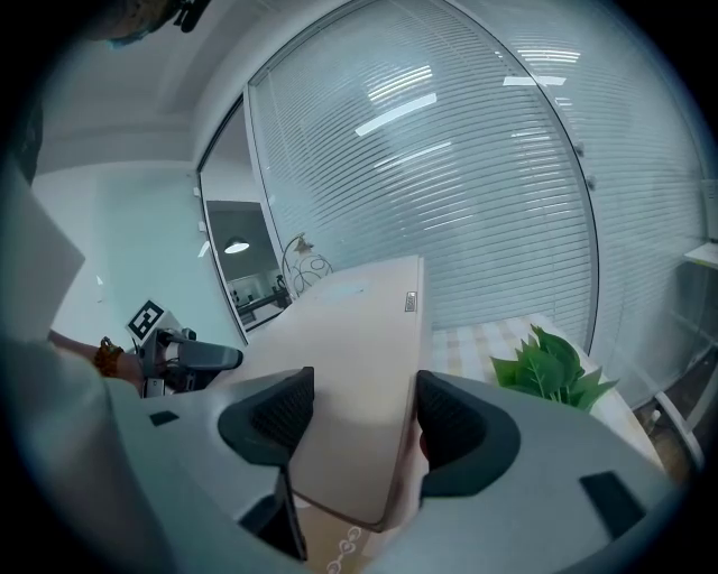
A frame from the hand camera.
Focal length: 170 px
Question: From this vantage point, how far off is the board @ [360, 348]? In centimeters, please. Format: JSON
Answer: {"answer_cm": 11.8}

Question: Measure the spot at [357, 381] to the board @ [360, 348], straight line. In centimeters, please. Format: JSON
Answer: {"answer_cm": 2.4}

Question: What distance is the spot at [460, 178] from the camera at? In centimeters, please. Format: JSON
Answer: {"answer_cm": 38.0}

Question: How much distance lies between the spot at [417, 353] and the spot at [431, 186], point to point? In centimeters, please. Format: JSON
Answer: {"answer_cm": 48.6}

Question: please estimate depth for the spot at [431, 186]
In centimeters, please. Format: JSON
Answer: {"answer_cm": 42.1}

Question: What depth would a depth sensor at the camera report for the spot at [422, 398]? In centimeters, please. Format: JSON
Answer: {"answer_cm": 8.1}

